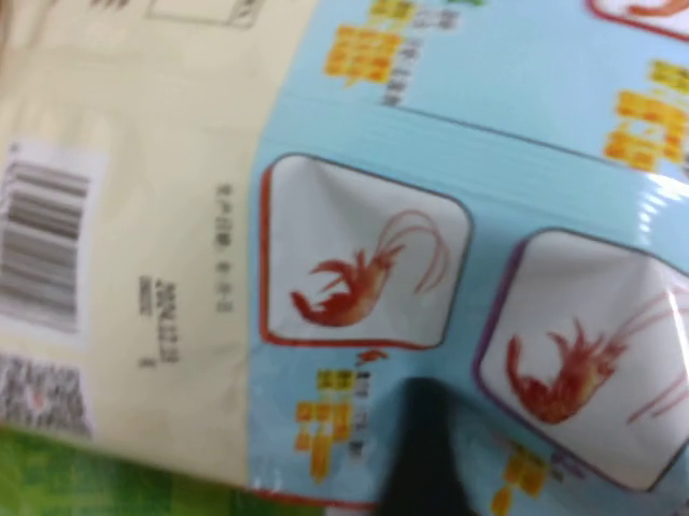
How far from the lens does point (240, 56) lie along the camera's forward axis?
5.90 inches

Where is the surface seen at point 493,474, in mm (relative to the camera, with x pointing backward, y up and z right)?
(-143, -46, 34)

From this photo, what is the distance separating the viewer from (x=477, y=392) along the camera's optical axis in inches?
5.37

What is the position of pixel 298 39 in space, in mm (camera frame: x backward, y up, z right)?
(-147, 51, -9)

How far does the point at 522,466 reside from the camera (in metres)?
0.141

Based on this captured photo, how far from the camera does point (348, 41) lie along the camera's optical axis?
0.144 m

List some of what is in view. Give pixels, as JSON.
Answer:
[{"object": "snack", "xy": [367, 247]}]

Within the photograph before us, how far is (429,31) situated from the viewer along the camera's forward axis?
0.140 m

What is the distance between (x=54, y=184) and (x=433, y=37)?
9.1 centimetres

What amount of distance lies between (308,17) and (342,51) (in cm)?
1.2

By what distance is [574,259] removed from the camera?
11.8 centimetres

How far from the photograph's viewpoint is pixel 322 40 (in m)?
0.146

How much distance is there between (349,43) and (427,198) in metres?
0.044

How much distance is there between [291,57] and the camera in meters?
0.147
